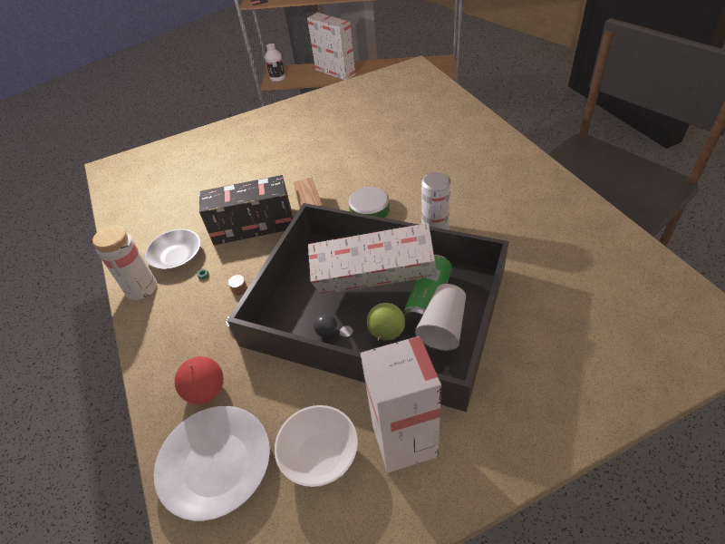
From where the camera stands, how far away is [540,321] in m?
0.89

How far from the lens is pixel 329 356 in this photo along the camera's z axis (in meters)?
0.82

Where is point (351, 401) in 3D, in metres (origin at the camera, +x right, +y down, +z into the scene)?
(-0.018, 0.203, 0.825)

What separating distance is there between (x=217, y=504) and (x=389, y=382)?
32.5 cm

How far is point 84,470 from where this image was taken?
166.6 cm

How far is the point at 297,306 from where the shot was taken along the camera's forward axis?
3.145ft

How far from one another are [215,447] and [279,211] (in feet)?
1.55

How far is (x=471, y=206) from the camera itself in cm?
109.8

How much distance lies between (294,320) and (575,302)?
0.49 meters

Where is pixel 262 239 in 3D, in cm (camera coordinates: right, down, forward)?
(-20.7, -6.7, 108.8)

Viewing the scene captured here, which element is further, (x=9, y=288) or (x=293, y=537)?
(x=9, y=288)

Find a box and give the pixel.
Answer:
(246, 209)

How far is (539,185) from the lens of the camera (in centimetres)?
112.2

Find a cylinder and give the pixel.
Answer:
(237, 285)

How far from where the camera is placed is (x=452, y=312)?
2.666 ft

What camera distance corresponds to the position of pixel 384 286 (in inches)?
38.19

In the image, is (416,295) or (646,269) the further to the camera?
(646,269)

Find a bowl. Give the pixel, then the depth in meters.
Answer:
[172,249], 1.086 meters

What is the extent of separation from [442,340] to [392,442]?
0.22 m

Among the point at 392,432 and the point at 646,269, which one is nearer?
the point at 392,432
